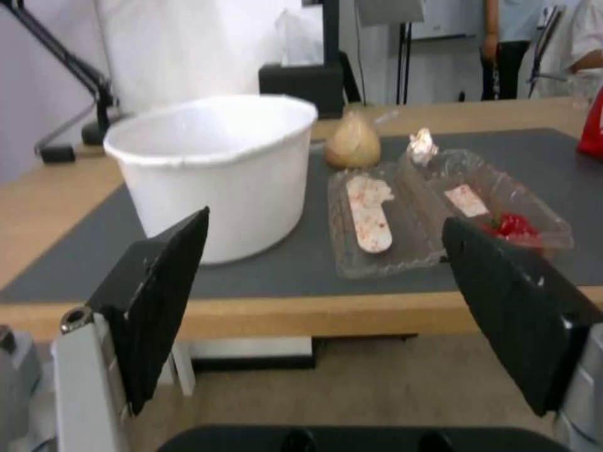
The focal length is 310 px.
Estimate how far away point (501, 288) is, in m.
0.09
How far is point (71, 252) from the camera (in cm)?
33.3
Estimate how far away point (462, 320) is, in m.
0.26
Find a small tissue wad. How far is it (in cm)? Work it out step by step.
Location: (421, 146)
Edges: (414, 134), (428, 161)
Apparent size = sqrt((428 - 414)**2 + (161 - 134)**2) = 30 px
Actual size ~ 4.7 cm
Distance from the camera = focal length * actual size / apparent size = 310 * 4.7 / 30 = 48.6 cm
